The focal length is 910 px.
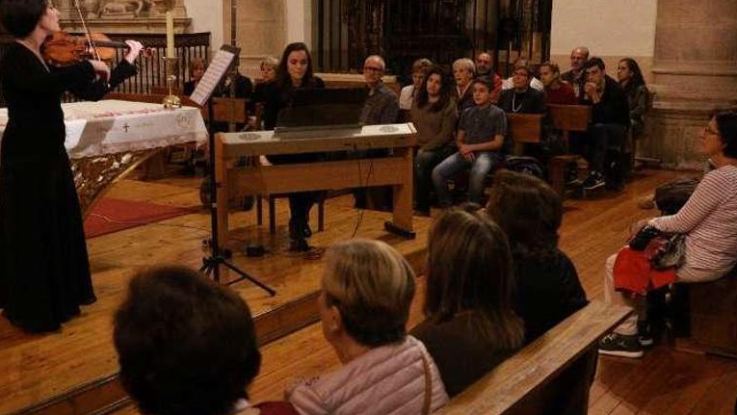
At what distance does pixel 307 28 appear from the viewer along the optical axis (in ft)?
37.4

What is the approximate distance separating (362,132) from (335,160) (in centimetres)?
40

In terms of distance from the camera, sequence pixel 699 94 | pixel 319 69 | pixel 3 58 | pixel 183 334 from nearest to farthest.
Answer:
1. pixel 183 334
2. pixel 3 58
3. pixel 699 94
4. pixel 319 69

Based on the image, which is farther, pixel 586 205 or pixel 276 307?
pixel 586 205

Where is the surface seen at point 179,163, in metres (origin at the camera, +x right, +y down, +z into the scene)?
(-1.82, -0.43, 8.70)

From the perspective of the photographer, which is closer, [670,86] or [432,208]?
[432,208]

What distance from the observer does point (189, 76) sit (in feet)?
34.1

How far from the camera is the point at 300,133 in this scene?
4825 millimetres

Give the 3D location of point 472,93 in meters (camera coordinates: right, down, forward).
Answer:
(0.77, -0.85, 6.76)

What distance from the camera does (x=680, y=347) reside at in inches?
164

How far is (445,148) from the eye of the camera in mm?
6853

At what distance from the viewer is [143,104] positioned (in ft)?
17.6

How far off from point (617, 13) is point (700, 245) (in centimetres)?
589

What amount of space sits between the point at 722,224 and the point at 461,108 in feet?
11.1

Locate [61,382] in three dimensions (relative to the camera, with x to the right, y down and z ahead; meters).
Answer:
(-1.14, 0.65, 3.33)

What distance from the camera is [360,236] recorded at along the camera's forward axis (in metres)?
5.62

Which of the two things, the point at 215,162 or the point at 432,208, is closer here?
the point at 215,162

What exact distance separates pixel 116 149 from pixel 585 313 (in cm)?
312

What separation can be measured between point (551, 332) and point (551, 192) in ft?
2.07

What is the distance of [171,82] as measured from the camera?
579 centimetres

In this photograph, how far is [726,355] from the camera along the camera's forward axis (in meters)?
4.09

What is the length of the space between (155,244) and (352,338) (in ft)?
12.2

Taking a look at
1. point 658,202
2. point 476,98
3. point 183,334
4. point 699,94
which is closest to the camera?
point 183,334
